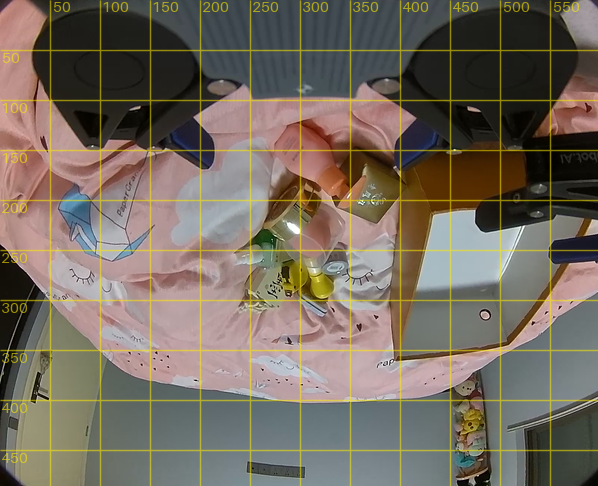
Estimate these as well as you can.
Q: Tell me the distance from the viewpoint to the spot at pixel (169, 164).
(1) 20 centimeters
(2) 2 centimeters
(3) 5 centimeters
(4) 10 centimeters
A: (1)
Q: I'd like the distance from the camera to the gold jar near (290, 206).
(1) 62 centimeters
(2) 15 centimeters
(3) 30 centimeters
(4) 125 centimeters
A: (3)
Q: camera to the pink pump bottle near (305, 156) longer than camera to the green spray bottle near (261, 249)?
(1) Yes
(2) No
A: (2)
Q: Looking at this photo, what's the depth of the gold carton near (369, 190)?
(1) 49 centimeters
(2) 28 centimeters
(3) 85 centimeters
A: (2)
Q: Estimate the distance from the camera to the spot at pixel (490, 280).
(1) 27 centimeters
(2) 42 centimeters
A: (2)
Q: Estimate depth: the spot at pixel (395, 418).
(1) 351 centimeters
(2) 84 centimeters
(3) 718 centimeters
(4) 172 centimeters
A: (4)
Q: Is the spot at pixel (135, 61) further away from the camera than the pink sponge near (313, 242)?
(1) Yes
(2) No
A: (2)
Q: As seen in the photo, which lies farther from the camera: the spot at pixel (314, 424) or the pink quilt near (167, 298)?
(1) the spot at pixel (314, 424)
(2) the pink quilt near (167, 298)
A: (1)
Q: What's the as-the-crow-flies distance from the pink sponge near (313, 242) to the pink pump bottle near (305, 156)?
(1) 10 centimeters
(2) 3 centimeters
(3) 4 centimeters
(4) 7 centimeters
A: (1)
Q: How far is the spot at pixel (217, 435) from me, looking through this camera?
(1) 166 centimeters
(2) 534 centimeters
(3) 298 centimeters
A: (1)
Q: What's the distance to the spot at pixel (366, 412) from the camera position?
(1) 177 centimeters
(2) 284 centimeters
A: (1)
